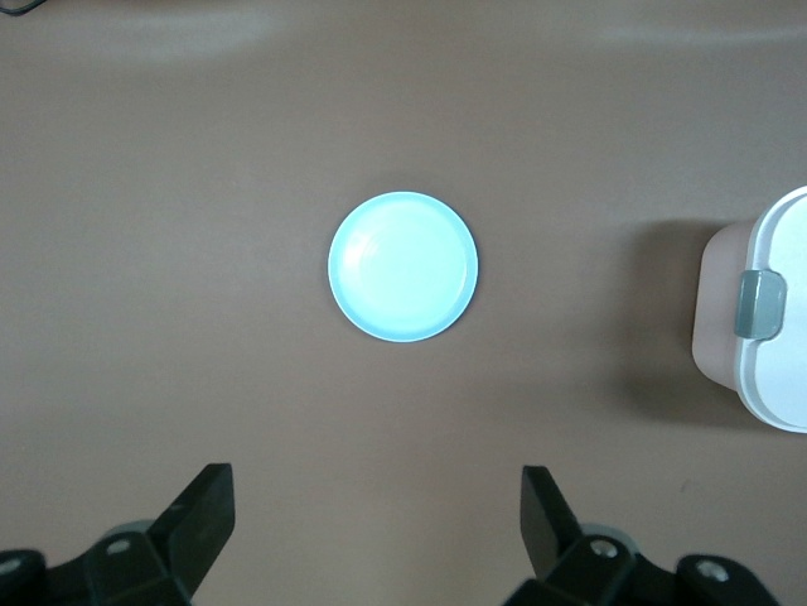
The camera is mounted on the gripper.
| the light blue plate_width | 187 mm |
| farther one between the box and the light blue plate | The light blue plate |
